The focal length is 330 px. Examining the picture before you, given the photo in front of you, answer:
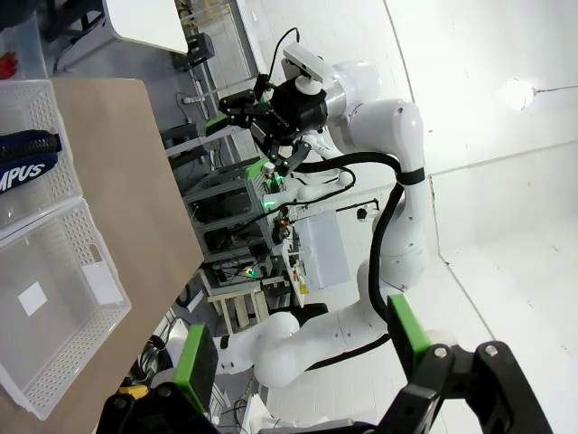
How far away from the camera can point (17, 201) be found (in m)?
0.388

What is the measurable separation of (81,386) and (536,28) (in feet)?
17.696

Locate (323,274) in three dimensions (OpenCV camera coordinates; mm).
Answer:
(260, 401, 2497)

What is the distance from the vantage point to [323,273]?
2.497 metres

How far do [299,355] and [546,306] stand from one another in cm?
350.8

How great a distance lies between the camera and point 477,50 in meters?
3.344

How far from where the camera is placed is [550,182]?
3.805m

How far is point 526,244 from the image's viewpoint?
386.6cm

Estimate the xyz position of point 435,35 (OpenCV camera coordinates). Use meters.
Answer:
(1.844, -2.356, 3.399)

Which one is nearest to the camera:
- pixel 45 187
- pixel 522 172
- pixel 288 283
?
pixel 45 187

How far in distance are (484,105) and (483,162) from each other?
2.575ft

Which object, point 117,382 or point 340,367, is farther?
point 340,367

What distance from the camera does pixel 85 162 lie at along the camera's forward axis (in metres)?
0.573

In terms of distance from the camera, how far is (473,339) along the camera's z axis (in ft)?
9.575

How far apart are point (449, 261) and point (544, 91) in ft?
9.467

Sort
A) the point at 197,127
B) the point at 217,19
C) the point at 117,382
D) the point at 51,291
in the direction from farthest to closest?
the point at 217,19 → the point at 197,127 → the point at 117,382 → the point at 51,291

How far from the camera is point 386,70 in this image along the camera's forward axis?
12.155 feet

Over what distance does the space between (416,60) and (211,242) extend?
3.279 m

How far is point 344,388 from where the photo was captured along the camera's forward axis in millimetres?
2917

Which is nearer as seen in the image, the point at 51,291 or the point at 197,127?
the point at 51,291

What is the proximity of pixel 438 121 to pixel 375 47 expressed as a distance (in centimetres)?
125.2

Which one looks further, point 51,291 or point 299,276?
point 299,276

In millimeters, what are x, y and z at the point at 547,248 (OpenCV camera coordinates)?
(3600, 363, 3570)
